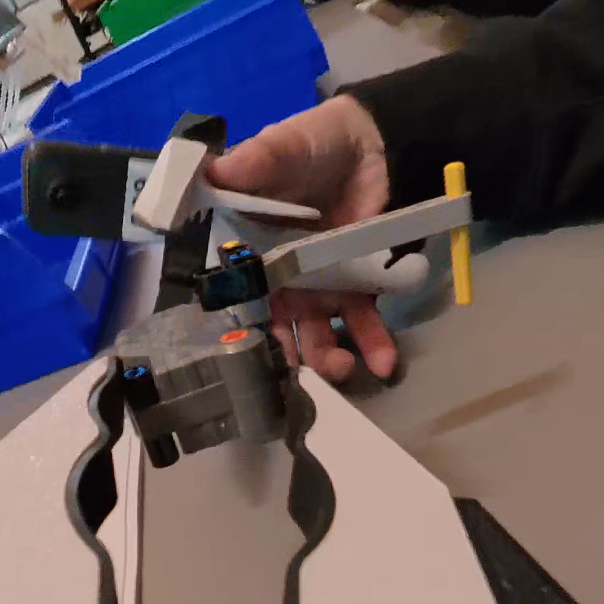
<question>Relative to the camera, is point (359, 475) nearer than point (595, 181)? True or false?</question>
<answer>true</answer>
<question>Is point (170, 399) or is point (321, 94) the farther one from the camera?</question>
<answer>point (321, 94)</answer>
<question>distance from camera to point (203, 322)?</question>
<answer>5.9in</answer>
<question>20in — is point (122, 67) closer than that to the camera? True or false?</question>
<answer>false</answer>
<question>Taking 2in as the threshold, is point (318, 427) beyond it from the camera? True or false?</question>
<answer>true</answer>
